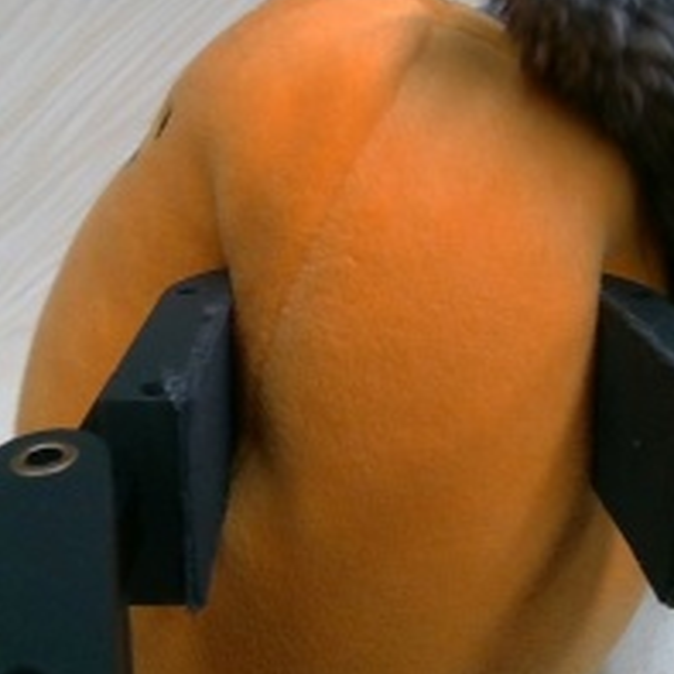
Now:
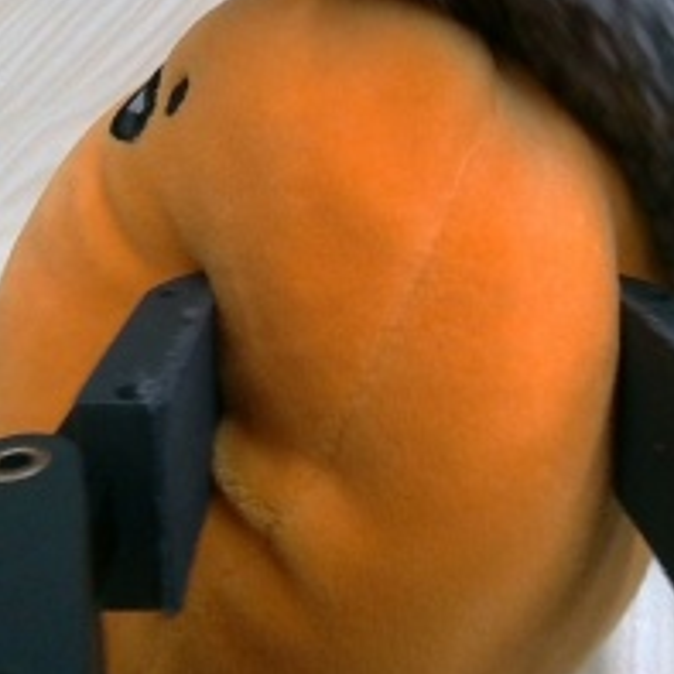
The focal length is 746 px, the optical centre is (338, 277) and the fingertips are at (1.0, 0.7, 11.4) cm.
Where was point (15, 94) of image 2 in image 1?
[115, 111]
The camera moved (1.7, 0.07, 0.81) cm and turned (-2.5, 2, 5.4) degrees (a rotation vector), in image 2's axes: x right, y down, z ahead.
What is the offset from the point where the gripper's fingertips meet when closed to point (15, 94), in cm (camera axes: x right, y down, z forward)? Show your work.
In image 1: (115, 111)
Lens distortion: small
Without the rotation = (115, 111) rotated by (2.5, -2, -5.4) degrees = (67, 98)
Disparity in x = 67 - 15 = 52 px
Pixels from centre = 67 - 338 = -271 px
Depth = (focal length * move right - pixels from centre * move ahead) / disparity = (746 * 1.7 - (-271) * 0.81) / 52 = (1268.2 - (-219.51)) / 52 = 1487.71 / 52 = 28.6 cm
Right of the camera = (x - centre x) * depth / focal length = (15 - 338) * 28.6 / 746 = -12.4 cm
Down from the camera = (y - centre y) * depth / focal length = (94 - 277) * 28.6 / 746 = -7.0 cm
Offset = (right, down, depth) - fingertips = (-12.4, -7.0, 28.6) - (1.0, 0.7, 11.4) = (-13.4, -7.7, 17.2) cm
Would closing now pinch that exact spot? no
